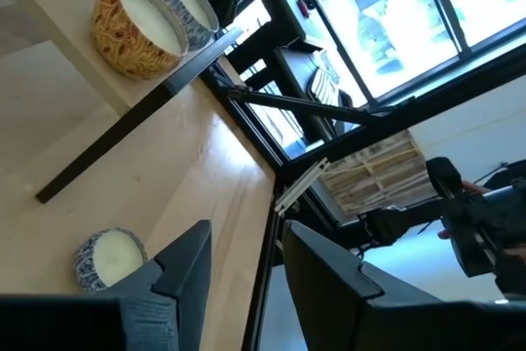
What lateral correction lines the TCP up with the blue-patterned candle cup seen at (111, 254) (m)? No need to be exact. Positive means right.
-0.10
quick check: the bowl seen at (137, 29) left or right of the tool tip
left
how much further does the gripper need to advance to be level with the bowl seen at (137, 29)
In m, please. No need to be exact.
0.10
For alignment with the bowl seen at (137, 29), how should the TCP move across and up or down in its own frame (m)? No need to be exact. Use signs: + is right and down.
(-0.06, -0.07)
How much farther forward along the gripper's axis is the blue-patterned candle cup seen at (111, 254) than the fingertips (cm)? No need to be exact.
14
